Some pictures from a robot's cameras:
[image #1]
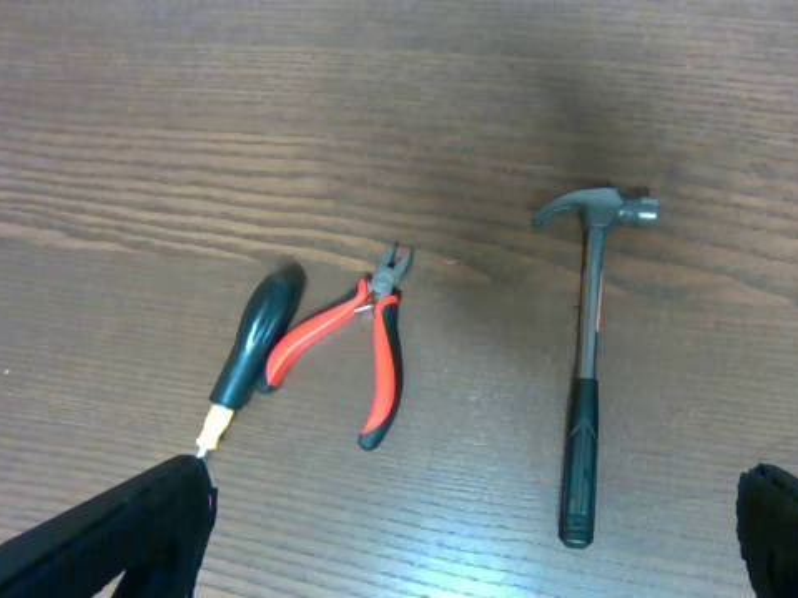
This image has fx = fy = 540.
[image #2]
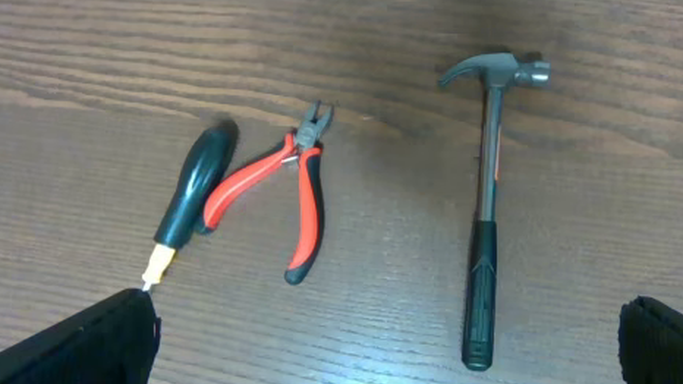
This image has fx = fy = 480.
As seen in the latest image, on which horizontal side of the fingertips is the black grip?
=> right
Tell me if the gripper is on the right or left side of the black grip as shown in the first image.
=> left
